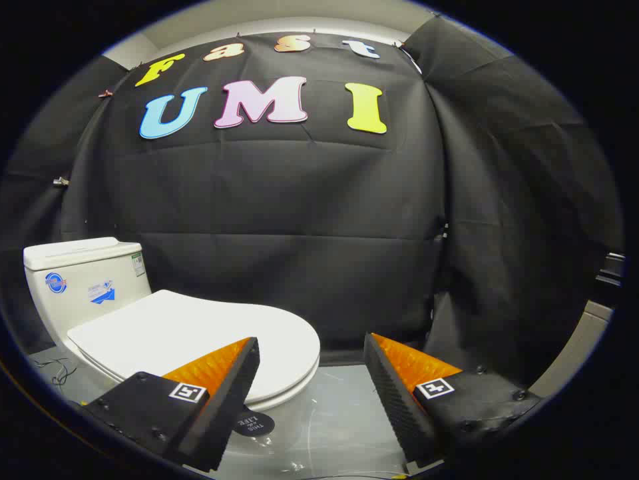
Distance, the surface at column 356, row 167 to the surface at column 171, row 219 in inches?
27.7

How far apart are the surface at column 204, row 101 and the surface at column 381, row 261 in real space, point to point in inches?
41.1

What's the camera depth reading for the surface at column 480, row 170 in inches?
24.4

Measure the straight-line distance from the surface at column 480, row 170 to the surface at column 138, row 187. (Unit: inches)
51.9

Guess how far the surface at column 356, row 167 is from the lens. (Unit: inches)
29.3

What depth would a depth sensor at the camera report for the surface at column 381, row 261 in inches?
30.5

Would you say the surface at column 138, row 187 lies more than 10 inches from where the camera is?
yes

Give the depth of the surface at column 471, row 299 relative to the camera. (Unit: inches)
25.5

